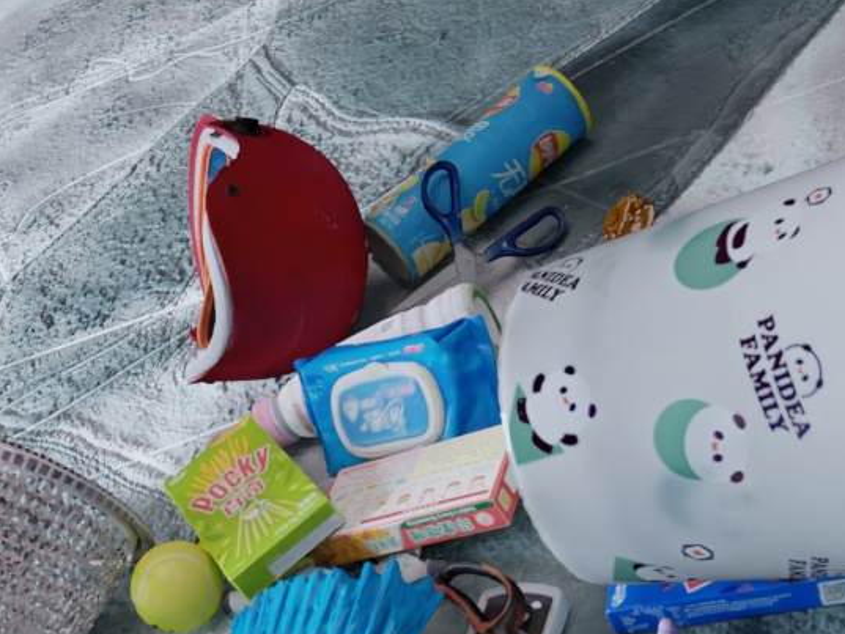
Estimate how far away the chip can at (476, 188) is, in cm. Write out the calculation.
Edge pixels: (374, 262), (575, 85)
Real size parallel to the image plane ≈ 22.3 cm
Apparent size = √((575 - 374)² + (262 - 85)²) = 268 px
Focal length ≈ 1440 px
Distance = focal length × real size / apparent size = 1440 × 22.3 / 268 = 119.8 cm
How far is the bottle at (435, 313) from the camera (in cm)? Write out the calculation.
Edge pixels: (259, 424), (489, 305)
Real size parallel to the image plane ≈ 19.5 cm
Apparent size = √((489 - 259)² + (424 - 305)²) = 259 px
Distance = focal length × real size / apparent size = 1440 × 19.5 / 259 = 108.4 cm
